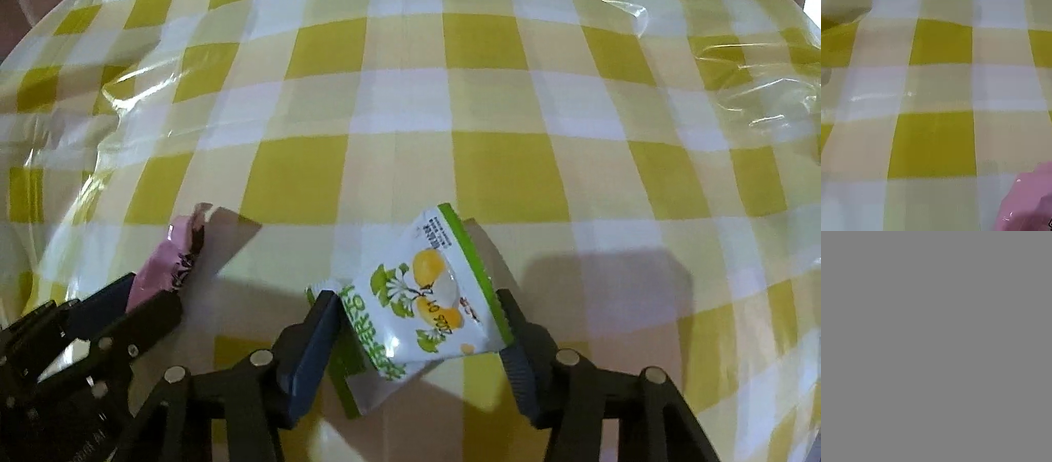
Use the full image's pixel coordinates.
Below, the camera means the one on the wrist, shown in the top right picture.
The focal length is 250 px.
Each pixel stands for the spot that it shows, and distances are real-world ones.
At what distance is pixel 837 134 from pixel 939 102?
8.2 cm

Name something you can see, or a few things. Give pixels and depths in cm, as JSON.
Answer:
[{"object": "table", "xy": [946, 142], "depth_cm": 16.8}, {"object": "pink snack packet", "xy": [1035, 219], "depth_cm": 9.1}]

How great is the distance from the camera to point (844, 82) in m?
0.215

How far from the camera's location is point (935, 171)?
15.3cm

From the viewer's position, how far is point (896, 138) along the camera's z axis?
0.175 meters

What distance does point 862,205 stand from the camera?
0.469 feet

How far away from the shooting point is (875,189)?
15.0 cm

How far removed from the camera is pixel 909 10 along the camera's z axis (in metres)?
0.252

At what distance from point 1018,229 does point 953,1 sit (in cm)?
24.1

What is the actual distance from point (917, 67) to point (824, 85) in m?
0.085

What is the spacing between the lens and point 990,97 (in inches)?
7.56

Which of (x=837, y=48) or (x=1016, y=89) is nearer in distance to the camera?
(x=1016, y=89)

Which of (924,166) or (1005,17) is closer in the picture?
(924,166)

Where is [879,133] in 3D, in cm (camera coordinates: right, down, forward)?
(-4.1, 1.1, 17.9)

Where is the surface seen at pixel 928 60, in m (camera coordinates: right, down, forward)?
(-0.009, -0.048, 0.223)

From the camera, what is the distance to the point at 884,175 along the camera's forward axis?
15.5 centimetres

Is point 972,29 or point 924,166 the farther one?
point 972,29

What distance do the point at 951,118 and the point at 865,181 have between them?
7.3 cm
